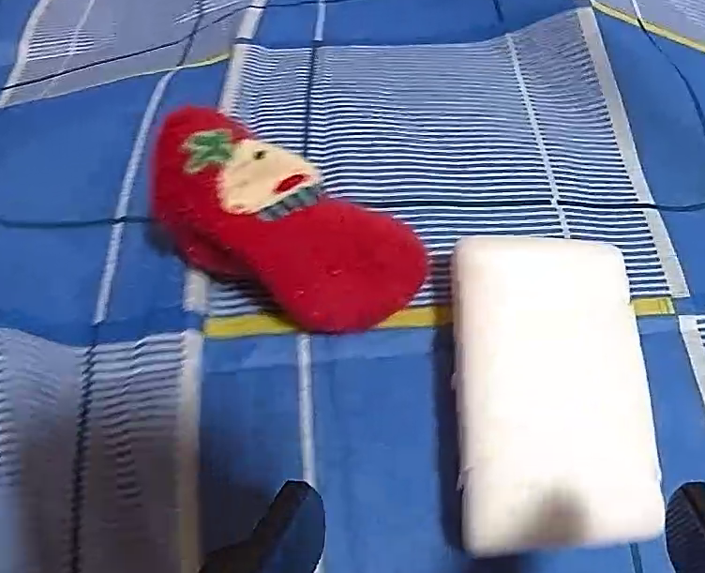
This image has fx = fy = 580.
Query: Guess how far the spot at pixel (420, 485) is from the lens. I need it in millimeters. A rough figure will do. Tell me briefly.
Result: Depth: 160 mm.
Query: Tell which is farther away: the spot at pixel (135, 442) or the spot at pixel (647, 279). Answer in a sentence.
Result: The more distant is the spot at pixel (647, 279).
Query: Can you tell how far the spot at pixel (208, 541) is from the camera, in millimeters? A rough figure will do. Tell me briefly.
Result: 152 mm.
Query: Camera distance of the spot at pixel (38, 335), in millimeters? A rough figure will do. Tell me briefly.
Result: Maybe 184 mm.
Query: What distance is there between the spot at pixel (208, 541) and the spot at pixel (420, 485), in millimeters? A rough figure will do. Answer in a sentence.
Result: I'd say 65 mm.
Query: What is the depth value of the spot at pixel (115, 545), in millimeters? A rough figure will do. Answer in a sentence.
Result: It's roughly 149 mm from the lens.
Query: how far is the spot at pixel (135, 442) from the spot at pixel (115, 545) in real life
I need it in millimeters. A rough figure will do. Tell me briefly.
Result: Estimated: 33 mm.
